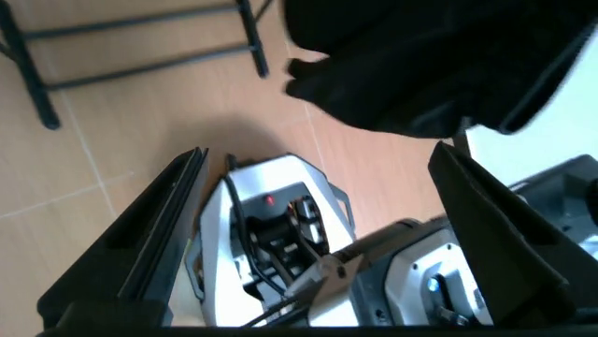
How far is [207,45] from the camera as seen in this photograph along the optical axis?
1174 mm

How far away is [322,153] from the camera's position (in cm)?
138.9

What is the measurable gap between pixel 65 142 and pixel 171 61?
44.8 centimetres

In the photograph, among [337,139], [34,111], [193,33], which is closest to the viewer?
[34,111]

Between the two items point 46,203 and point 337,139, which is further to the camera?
point 337,139

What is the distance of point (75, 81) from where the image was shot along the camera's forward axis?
99.1 cm

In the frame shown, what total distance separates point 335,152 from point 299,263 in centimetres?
61.1

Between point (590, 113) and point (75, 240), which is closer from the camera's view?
point (75, 240)

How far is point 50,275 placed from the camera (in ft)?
3.23

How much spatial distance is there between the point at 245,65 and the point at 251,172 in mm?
492

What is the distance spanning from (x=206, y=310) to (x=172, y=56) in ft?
2.95

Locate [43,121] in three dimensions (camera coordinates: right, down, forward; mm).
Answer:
(-795, -148, 950)

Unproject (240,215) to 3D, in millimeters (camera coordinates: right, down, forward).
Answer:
(-180, 153, 991)

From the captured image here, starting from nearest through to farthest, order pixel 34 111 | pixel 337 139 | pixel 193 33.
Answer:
pixel 34 111, pixel 193 33, pixel 337 139

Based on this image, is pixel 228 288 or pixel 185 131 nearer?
pixel 228 288

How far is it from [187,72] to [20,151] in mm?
587

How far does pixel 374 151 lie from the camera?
1501mm

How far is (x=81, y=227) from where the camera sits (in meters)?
1.02

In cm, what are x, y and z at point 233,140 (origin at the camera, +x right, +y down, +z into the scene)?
(-25.3, -11.1, 122.8)

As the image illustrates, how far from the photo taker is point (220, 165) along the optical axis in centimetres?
121.3

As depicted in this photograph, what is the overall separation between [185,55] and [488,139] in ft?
5.27

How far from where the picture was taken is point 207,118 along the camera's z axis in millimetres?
1187

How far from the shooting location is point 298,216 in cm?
115.9
